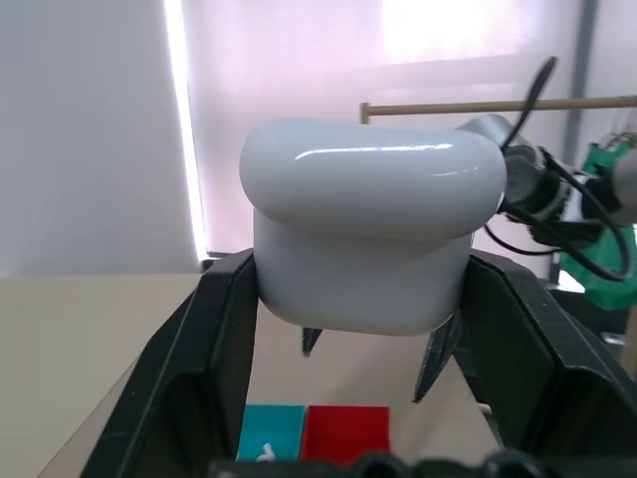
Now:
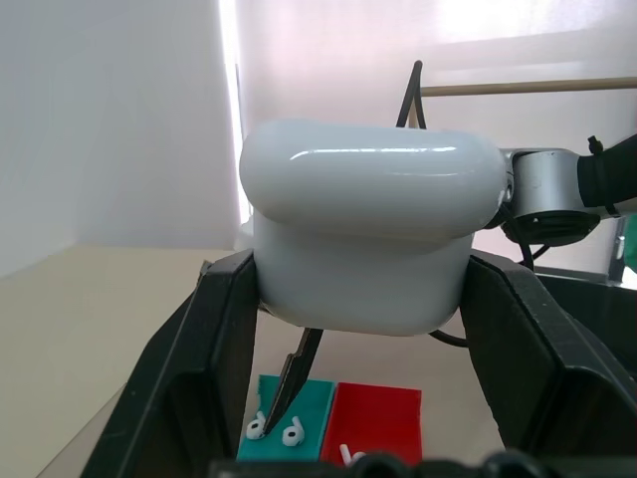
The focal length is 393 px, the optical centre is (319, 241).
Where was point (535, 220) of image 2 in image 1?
moved
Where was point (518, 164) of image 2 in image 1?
hidden
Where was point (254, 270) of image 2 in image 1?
on the gripper
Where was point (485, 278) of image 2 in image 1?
on the gripper
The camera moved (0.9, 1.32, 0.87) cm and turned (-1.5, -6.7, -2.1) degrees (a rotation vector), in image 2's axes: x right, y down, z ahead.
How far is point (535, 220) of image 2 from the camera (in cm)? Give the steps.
In image 1: it moved, so can't triangulate
Depth: about 30.6 cm
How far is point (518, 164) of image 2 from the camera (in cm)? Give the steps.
In image 1: hidden, so can't triangulate
Depth: about 31.6 cm
